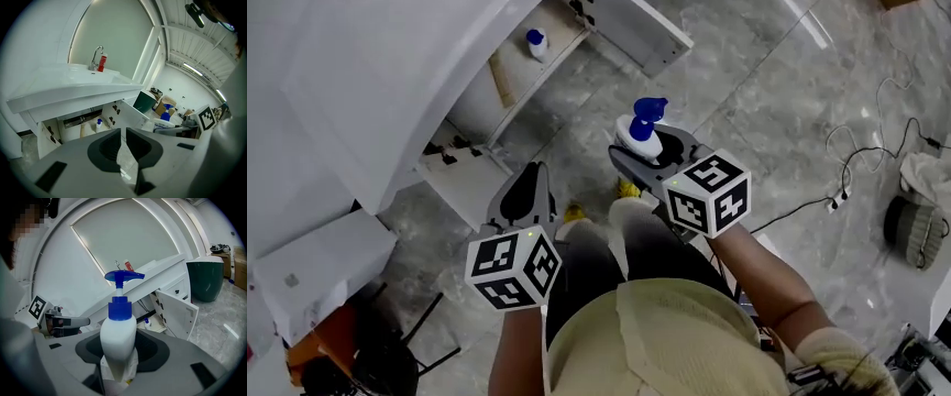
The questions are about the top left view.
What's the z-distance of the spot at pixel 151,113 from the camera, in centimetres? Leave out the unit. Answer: 181.5
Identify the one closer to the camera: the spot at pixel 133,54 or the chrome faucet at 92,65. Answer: chrome faucet at 92,65
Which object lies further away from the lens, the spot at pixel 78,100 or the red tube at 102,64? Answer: red tube at 102,64
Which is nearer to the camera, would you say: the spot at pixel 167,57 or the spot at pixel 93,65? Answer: spot at pixel 93,65
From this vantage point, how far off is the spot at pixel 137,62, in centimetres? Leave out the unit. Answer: 140.4
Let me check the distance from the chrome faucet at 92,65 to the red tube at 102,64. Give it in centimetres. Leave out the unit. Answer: 11.4
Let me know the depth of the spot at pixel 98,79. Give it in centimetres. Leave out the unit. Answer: 59.9
